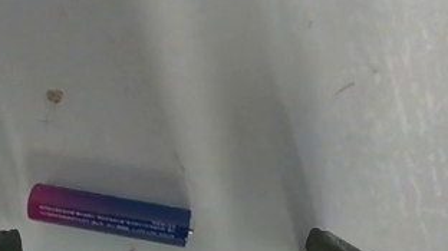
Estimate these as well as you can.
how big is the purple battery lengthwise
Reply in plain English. 1.7 inches, roughly.
